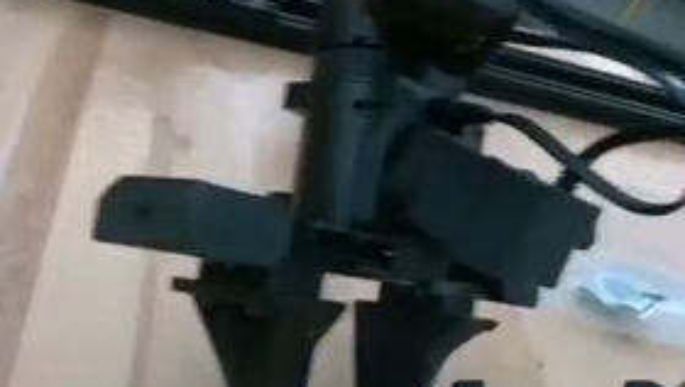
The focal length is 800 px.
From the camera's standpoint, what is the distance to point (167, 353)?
33.9 centimetres

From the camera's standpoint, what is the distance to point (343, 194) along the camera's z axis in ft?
0.857

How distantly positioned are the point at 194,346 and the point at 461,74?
0.164m

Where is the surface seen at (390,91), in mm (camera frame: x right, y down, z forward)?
(17, -33, 267)

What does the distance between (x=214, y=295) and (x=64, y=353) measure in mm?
109

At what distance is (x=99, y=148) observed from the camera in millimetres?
447

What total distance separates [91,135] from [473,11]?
289mm

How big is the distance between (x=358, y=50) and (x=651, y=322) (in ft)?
0.894

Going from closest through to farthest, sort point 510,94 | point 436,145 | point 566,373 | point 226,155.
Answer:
point 436,145
point 566,373
point 226,155
point 510,94

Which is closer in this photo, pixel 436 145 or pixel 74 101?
pixel 436 145

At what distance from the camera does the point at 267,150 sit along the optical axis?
0.492 m

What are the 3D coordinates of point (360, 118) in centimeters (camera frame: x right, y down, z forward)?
(0.7, -2.4, 26.6)

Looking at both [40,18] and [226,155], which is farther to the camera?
[40,18]

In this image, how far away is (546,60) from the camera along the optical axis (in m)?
0.700

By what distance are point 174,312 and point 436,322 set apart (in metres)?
0.125

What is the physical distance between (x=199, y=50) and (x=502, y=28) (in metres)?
0.374

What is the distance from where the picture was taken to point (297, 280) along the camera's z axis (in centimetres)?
24.5

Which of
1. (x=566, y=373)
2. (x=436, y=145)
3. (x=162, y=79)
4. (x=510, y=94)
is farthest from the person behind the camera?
(x=510, y=94)

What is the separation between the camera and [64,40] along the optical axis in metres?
0.532

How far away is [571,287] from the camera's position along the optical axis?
44.8 centimetres

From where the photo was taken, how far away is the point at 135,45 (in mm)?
551

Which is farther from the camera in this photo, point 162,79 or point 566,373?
point 162,79

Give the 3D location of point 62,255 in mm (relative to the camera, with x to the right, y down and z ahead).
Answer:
(-121, 29, 373)
